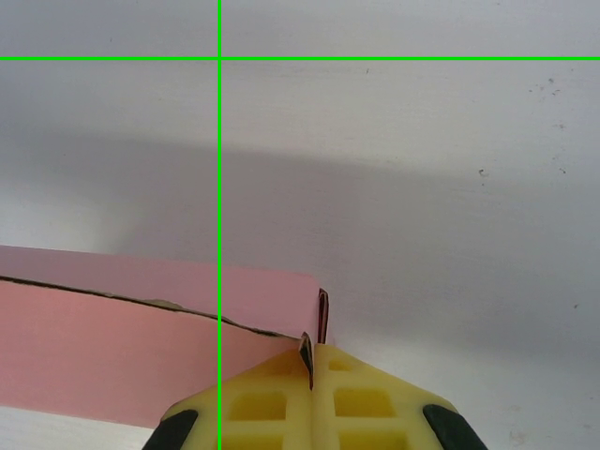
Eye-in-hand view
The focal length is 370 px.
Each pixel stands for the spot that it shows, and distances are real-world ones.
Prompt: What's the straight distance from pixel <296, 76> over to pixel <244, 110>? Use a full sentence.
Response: A string stretched from pixel <296, 76> to pixel <244, 110> would measure 4.1 cm.

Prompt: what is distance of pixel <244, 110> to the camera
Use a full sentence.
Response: Pixel <244, 110> lies at roughly 23.7 cm from the camera.

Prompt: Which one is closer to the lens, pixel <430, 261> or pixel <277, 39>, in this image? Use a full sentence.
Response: Of pixel <430, 261> and pixel <277, 39>, the one in front from the camera's view is pixel <430, 261>.

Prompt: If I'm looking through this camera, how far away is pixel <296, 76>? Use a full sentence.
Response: Pixel <296, 76> has a depth from the camera of 23.9 cm.

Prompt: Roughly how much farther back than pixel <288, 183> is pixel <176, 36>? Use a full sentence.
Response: The distance from the camera to pixel <176, 36> exceeds that to pixel <288, 183> by 4.1 cm.

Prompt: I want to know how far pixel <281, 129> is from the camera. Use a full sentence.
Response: The camera is separated from pixel <281, 129> by 23.0 cm.

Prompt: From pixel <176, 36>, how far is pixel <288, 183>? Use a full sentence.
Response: A straight line from pixel <176, 36> to pixel <288, 183> would be 14.4 cm long.

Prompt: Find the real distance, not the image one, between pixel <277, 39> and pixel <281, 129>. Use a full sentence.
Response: The estimated distance from pixel <281, 129> to pixel <277, 39> is 6.9 cm.

